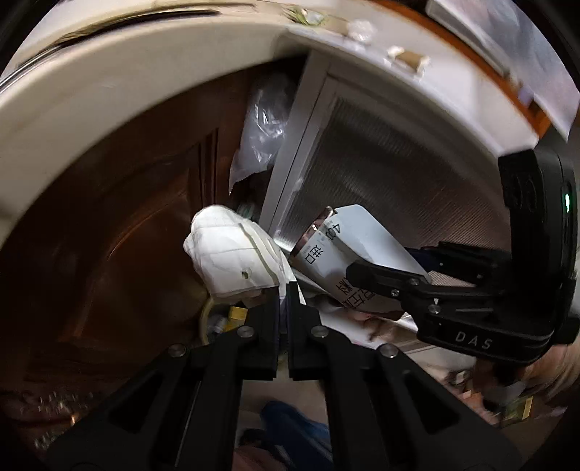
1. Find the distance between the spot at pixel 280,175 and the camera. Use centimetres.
Estimated at 26.7 cm.
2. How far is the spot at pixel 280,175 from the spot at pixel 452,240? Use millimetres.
roughly 253 mm
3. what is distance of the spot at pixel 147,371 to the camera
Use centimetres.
Roughly 5.5 cm.
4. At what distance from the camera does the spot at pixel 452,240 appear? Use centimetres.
I'd estimate 24.5 cm.
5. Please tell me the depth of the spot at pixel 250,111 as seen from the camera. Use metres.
The spot at pixel 250,111 sits about 0.202 m away.
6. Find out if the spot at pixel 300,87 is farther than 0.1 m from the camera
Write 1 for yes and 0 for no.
1
